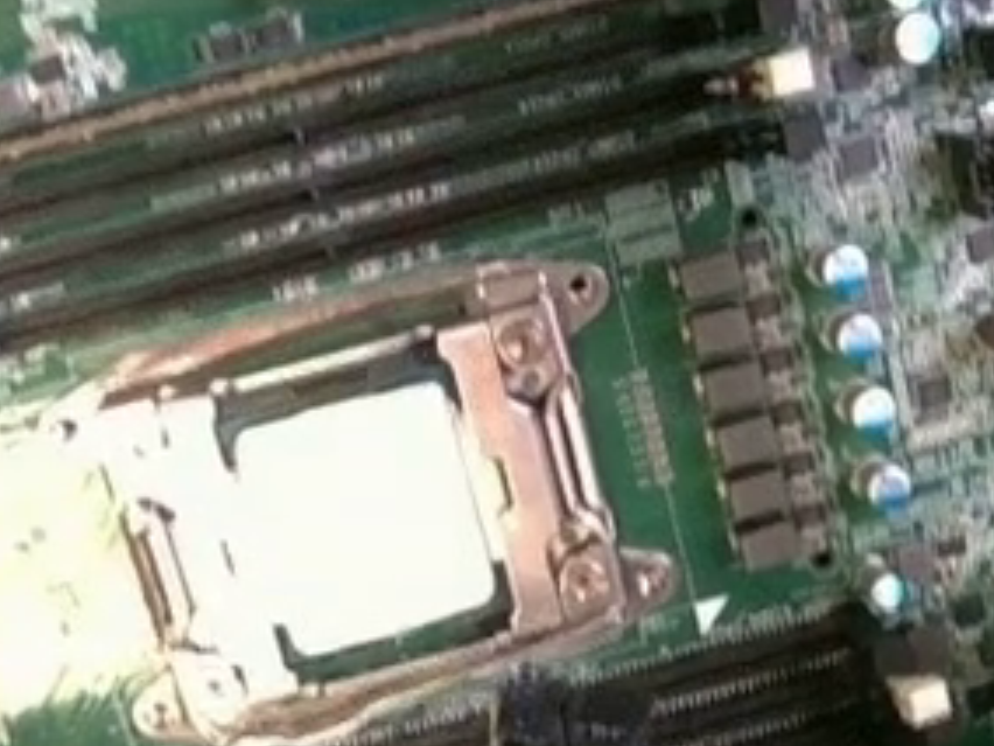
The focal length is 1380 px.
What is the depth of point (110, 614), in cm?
24.9
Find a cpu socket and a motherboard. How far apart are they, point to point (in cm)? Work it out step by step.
Cpu socket: at (355, 485), depth ≈ 23.9 cm
Motherboard: at (190, 250), depth ≈ 23.5 cm
Offset across the image ≈ 4.9 cm
Depth offset = 23.9 − 23.5 = 0.4 cm
Total distance = √(offset across the image² + depth offset²) = √(4.9² + 0.4²) = 4.9 cm
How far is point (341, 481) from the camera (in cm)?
23.9
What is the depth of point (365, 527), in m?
0.240
